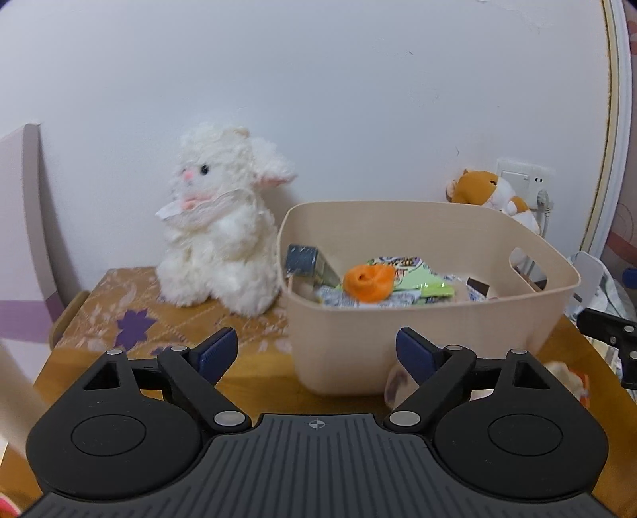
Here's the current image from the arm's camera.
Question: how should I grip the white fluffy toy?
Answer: gently around the body, it's soft

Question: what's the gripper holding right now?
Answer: Nothing, the jaws are open and empty.

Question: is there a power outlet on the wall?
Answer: yes, on the right

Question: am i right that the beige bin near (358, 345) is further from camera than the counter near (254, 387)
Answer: No.

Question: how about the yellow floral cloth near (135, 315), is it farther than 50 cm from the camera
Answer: No.

